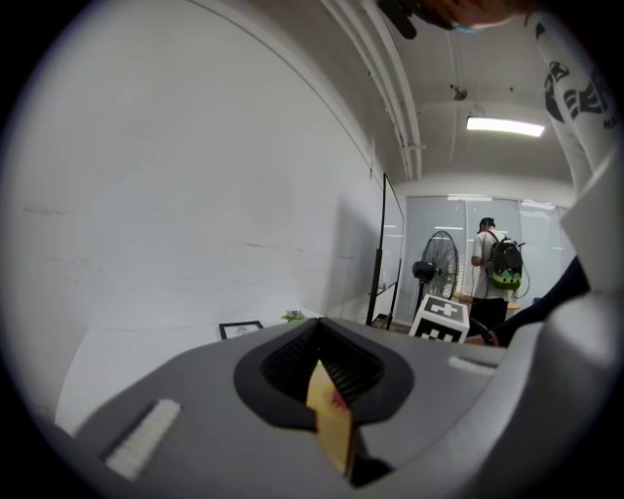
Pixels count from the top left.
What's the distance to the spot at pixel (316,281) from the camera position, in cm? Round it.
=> about 88cm
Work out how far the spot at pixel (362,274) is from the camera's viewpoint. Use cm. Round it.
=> about 149cm
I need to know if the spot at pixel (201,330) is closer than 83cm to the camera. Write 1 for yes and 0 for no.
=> 1
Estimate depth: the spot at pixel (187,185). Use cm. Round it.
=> about 35cm
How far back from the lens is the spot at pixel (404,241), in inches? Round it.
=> about 93in
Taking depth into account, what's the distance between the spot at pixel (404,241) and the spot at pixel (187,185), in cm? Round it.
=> about 283cm
